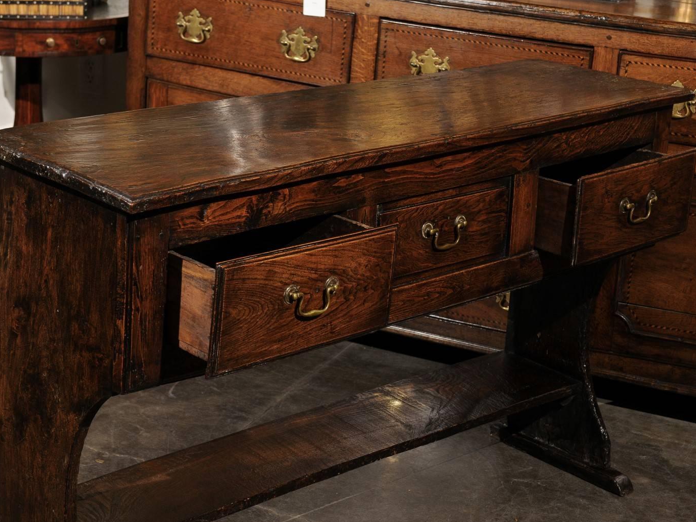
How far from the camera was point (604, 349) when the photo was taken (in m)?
3.26

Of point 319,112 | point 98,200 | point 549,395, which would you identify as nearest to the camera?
point 98,200

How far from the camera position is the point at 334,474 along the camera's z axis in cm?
226

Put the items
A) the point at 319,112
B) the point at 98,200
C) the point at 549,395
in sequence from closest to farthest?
the point at 98,200
the point at 319,112
the point at 549,395

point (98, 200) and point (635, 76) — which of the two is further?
point (635, 76)

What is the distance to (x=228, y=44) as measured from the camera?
11.4ft

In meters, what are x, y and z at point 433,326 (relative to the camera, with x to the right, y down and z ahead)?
(0.27, 0.21, 3.38)

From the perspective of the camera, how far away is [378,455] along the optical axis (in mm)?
2330

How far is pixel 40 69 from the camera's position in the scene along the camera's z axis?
387cm

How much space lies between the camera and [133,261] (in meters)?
1.63

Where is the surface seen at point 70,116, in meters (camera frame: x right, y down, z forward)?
(-1.20, -0.62, 4.60)

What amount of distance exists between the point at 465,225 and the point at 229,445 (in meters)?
0.69

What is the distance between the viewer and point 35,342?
71.6 inches

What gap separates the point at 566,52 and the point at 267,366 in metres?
1.38

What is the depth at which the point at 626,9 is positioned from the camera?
3045mm

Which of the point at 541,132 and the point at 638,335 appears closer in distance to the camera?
the point at 541,132

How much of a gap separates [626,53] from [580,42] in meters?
0.13

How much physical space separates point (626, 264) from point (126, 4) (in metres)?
2.11

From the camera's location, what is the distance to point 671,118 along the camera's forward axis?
112 inches

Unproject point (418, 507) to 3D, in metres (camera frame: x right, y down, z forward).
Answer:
(0.18, 0.63, 2.72)

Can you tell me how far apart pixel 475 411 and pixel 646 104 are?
0.83 meters

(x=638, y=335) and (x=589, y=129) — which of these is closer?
(x=589, y=129)

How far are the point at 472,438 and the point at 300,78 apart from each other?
1.24 meters
